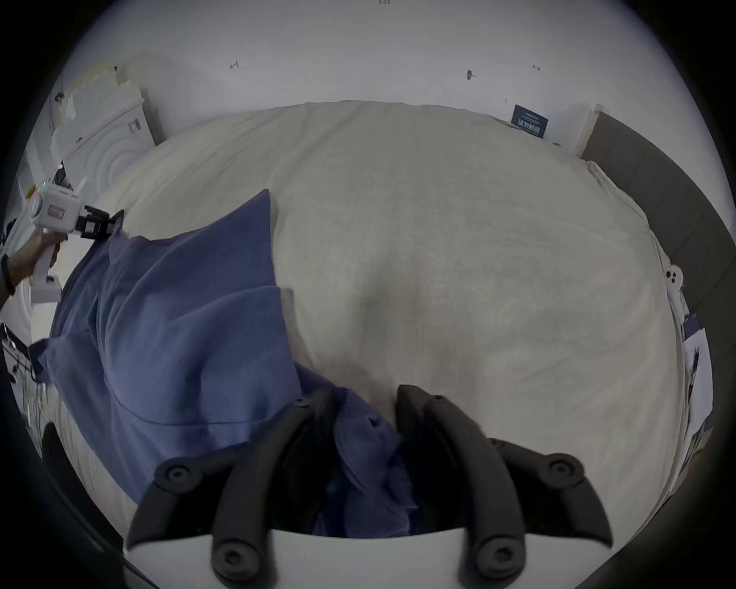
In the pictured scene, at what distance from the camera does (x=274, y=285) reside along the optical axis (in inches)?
5.39

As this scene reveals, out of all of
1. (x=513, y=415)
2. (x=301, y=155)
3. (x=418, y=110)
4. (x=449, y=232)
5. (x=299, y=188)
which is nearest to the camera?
(x=513, y=415)

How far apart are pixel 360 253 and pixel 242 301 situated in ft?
0.288

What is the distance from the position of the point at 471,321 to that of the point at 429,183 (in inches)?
6.24

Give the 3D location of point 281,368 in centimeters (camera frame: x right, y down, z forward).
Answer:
(-4.9, 4.1, 11.3)

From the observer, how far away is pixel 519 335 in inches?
4.79

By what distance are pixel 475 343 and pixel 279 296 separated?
0.125 meters

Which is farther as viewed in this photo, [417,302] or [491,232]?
[491,232]

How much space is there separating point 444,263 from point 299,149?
0.868ft

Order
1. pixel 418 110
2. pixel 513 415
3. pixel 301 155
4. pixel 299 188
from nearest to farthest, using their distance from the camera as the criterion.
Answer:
1. pixel 513 415
2. pixel 299 188
3. pixel 301 155
4. pixel 418 110

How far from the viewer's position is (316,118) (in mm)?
382

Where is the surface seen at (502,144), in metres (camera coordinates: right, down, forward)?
(0.293, -0.328, 0.342)

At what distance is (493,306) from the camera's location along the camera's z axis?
13.3cm

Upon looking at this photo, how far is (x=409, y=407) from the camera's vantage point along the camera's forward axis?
0.292ft

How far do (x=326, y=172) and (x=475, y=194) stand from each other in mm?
167

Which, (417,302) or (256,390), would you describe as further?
(417,302)

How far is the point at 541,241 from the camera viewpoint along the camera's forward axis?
17.1 centimetres

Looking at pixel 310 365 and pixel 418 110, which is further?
pixel 418 110

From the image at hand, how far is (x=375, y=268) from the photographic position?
5.72 inches

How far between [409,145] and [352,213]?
0.198 m

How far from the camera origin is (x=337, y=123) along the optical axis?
1.134ft

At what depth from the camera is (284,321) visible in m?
0.125

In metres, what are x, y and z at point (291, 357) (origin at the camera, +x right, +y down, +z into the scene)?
(-0.044, 0.036, 0.116)
